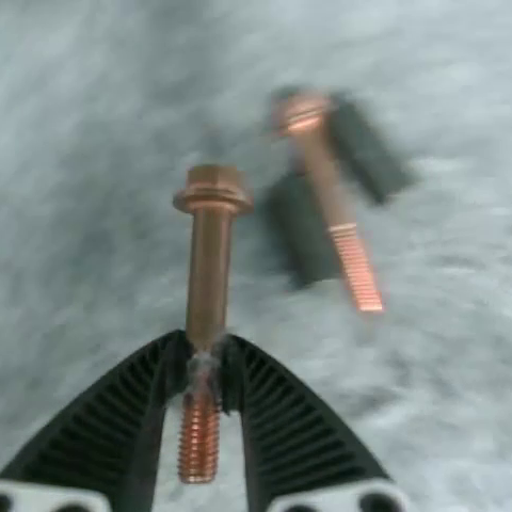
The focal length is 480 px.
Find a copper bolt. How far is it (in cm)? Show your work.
Location: (301, 114)
Edges: (297, 93), (349, 287)
Apparent size = √((349 − 297)² + (287 − 93)²) = 201 px
True size ≈ 7.0 cm
Distance = focal length × true size / apparent size = 480 × 7.0 / 201 = 16.7 cm
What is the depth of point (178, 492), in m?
0.145
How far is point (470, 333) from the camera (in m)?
0.161
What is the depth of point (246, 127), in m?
0.165
